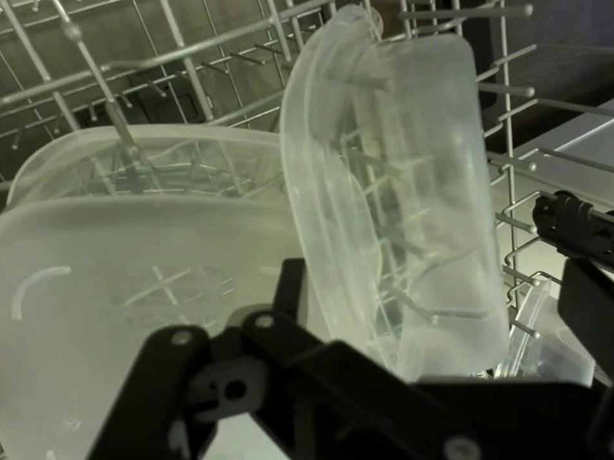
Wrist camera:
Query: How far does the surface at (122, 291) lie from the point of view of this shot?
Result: The camera is 16.7 cm from the surface at (122, 291).
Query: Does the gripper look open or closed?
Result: It looks open.
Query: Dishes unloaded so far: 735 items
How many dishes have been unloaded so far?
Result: 735 items
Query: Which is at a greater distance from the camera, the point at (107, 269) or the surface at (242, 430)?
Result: The surface at (242, 430), I'd say.
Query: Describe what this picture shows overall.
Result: Several translucent plastic containers sit in a wire rack that looks like part of a dishwasher. One stands on its side near the middle, a broad one fills the left, and another is partly visible at the lower right. Dark gripper parts cover much of the bottom of the view.
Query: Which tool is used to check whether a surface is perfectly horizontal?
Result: A spirit level
